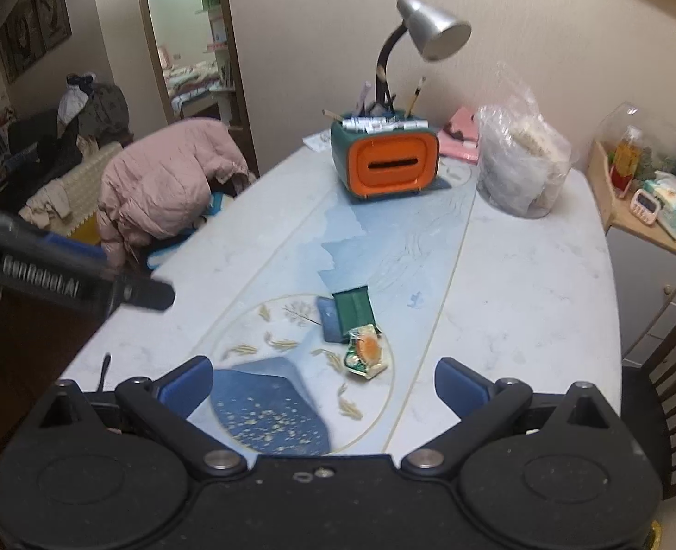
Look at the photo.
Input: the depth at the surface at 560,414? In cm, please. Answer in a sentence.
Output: It's 6.7 cm away.
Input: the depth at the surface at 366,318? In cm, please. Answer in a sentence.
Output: It's 46.3 cm away.
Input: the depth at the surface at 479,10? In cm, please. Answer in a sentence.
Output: It's 66.5 cm away.
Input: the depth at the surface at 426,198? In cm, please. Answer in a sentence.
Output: It's 68.0 cm away.
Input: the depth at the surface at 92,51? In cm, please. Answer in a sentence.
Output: It's 132.2 cm away.
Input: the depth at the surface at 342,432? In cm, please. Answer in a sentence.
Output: It's 36.3 cm away.
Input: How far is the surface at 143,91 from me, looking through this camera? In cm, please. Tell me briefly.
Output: About 167.2 cm from the camera.
